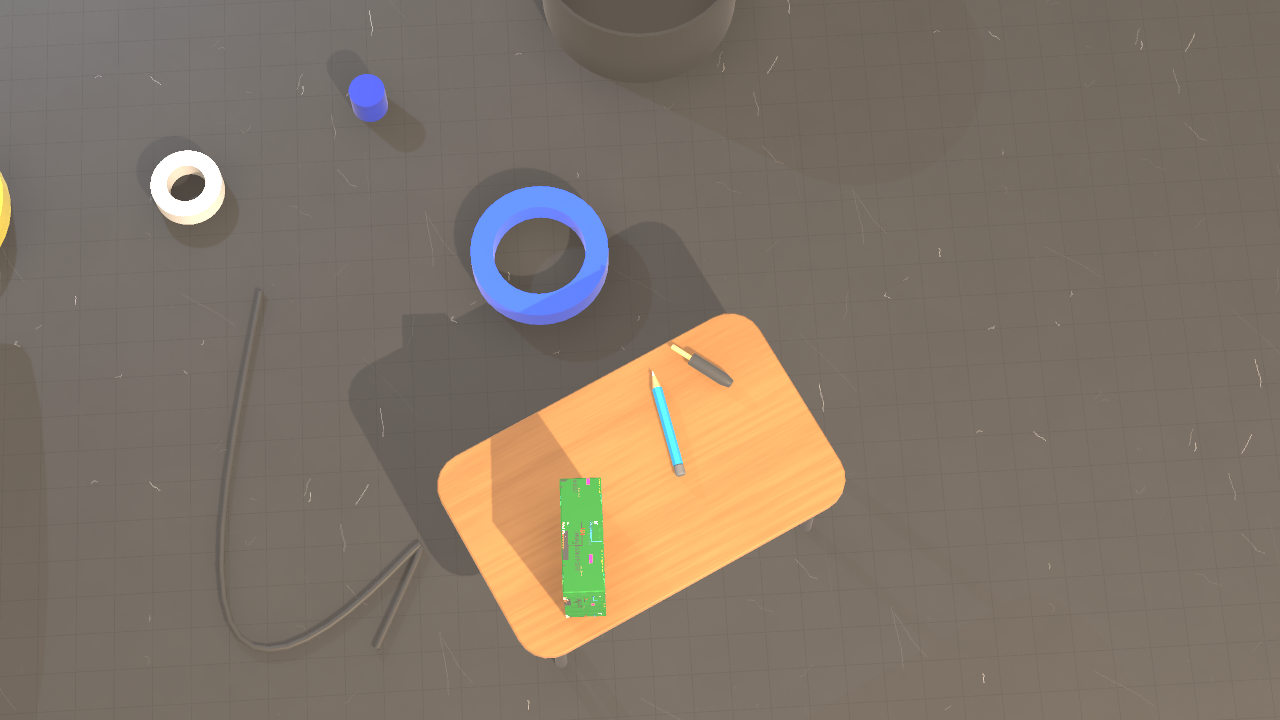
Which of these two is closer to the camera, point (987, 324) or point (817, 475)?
point (817, 475)

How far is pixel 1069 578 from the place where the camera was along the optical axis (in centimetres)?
199.0

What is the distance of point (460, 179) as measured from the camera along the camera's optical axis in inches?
82.56

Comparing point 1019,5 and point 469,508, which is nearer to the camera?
point 469,508

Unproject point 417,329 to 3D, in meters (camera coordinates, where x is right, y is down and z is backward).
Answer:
(-0.182, -0.025, -2.055)

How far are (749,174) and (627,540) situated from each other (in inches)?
14.81

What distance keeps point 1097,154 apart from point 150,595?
2.813ft

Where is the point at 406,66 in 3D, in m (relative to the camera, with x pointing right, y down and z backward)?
(-0.198, -0.249, -2.129)

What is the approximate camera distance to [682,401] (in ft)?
6.28

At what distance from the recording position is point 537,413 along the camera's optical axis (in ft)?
6.27

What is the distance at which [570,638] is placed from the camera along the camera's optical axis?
1857mm

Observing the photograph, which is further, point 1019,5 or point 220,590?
point 1019,5

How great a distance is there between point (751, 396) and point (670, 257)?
0.668 ft

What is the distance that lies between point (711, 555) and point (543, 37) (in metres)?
0.51

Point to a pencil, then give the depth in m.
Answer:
(667, 427), 1.901 m

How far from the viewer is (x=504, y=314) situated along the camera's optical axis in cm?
205.6

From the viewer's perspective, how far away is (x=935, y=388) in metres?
2.04

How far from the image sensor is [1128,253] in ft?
6.81
